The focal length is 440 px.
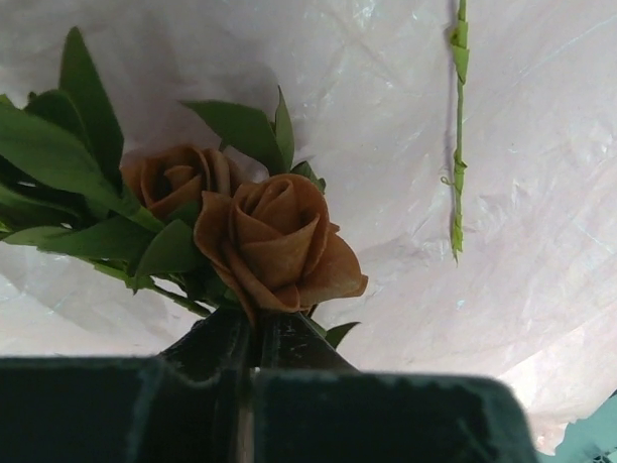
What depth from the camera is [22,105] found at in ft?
0.344

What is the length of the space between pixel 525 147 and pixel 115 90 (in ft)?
0.539

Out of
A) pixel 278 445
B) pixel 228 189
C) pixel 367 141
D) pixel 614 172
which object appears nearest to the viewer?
pixel 278 445

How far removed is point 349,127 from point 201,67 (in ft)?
0.179

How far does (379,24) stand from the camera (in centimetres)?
13.0

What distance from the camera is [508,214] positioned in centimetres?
21.8

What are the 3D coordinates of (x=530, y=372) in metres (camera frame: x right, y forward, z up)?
(0.187, 0.375, -0.119)

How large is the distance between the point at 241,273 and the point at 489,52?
0.377ft

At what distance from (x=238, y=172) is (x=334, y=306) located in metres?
0.099

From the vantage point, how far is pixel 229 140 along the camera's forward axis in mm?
133

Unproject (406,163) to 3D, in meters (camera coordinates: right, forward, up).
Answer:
(0.038, 0.170, 0.026)

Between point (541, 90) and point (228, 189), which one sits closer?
point (228, 189)

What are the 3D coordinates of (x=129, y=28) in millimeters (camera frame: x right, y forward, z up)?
(-44, 105, 50)

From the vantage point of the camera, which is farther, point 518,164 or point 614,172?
point 614,172

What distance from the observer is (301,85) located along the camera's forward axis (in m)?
0.133

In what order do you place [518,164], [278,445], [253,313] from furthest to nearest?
[518,164], [253,313], [278,445]

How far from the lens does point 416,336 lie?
0.866 ft

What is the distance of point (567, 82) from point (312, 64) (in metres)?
0.110

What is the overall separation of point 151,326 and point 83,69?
10.5 cm

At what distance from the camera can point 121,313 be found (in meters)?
0.162

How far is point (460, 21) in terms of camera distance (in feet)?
0.454

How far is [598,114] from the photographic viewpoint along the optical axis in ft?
0.638

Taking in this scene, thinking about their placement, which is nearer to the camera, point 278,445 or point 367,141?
point 278,445
